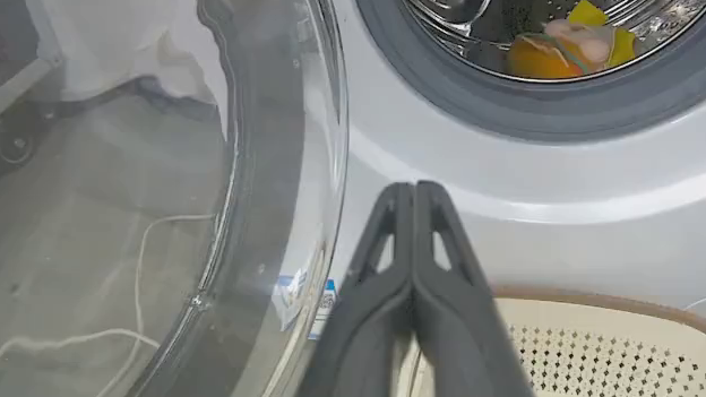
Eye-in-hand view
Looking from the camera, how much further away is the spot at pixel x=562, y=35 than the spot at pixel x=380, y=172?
5.6in
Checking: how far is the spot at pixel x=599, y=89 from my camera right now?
18.3in
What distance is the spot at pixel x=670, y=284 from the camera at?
20.7in
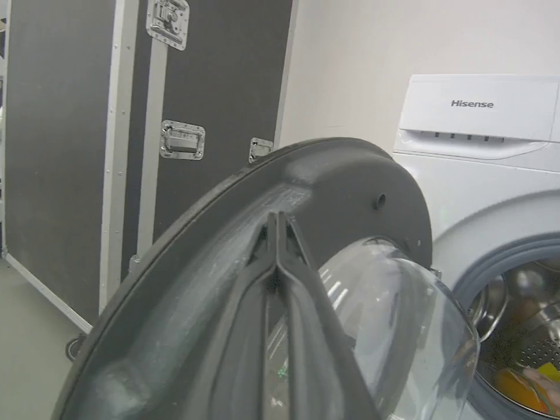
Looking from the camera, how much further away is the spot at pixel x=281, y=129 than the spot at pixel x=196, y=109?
16.0in
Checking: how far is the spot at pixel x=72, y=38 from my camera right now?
28.5in
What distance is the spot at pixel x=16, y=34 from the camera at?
32.5in
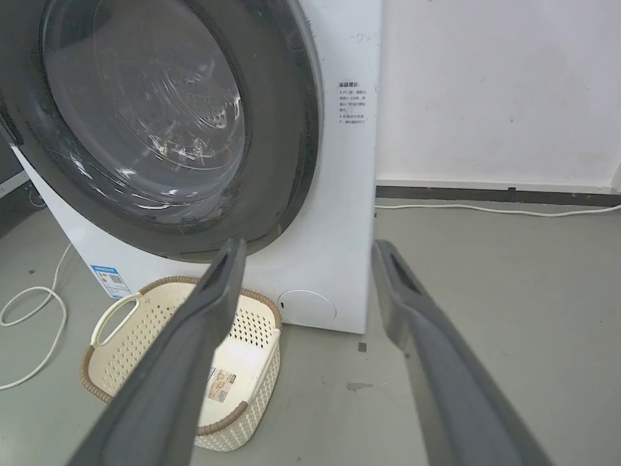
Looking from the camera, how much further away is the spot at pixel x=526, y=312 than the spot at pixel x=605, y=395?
5.6in
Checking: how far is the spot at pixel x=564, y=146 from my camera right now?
33.2in
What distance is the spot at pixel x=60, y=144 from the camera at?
18.2in
